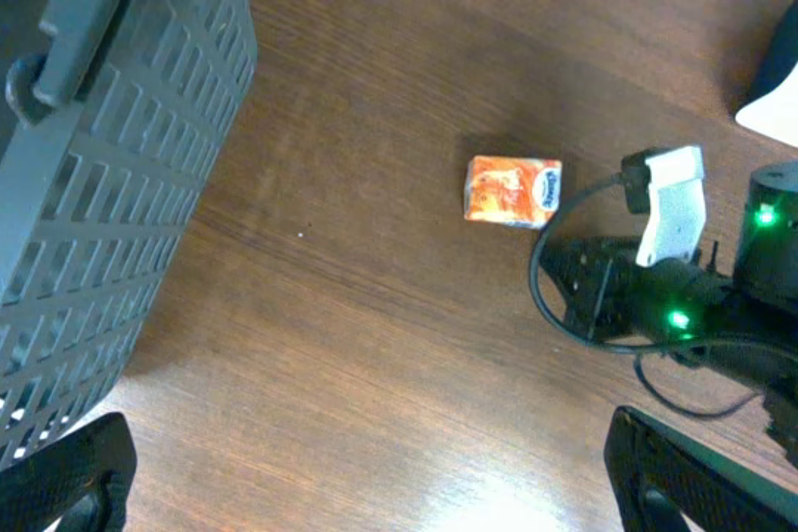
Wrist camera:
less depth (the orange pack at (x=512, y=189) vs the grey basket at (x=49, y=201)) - The grey basket
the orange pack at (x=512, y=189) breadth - 8 cm
